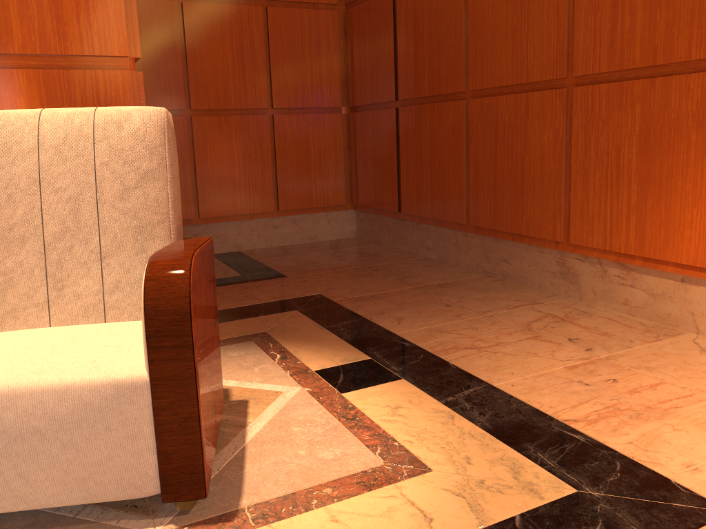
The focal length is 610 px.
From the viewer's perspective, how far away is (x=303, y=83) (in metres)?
4.81

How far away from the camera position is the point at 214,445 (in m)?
1.58

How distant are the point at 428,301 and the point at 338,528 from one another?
73.9 inches

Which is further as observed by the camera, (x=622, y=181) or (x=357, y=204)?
(x=357, y=204)

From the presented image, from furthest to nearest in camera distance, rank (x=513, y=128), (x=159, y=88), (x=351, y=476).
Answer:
(x=159, y=88)
(x=513, y=128)
(x=351, y=476)

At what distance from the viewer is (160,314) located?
133 cm

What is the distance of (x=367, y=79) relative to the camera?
4664 millimetres

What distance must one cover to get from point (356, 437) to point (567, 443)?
1.91 ft

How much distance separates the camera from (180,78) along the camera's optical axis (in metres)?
4.39

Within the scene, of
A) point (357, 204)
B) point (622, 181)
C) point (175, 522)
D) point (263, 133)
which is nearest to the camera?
point (175, 522)

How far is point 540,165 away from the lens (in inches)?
123

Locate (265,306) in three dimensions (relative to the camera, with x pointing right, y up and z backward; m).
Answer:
(-0.46, -0.35, -3.17)

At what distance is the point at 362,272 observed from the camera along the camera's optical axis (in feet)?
12.7

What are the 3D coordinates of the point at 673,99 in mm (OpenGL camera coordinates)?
(1279, 561, -2435)

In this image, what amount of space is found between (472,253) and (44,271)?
105 inches

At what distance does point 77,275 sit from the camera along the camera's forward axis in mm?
1680

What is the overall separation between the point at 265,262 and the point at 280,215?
0.69 m

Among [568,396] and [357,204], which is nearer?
[568,396]

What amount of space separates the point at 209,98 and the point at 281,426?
3.21 metres

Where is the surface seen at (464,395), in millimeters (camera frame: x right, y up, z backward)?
(366, -512, -2008)

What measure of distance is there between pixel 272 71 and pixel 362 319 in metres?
2.54

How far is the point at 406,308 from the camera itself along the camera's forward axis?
304 cm

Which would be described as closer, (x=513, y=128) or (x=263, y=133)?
(x=513, y=128)
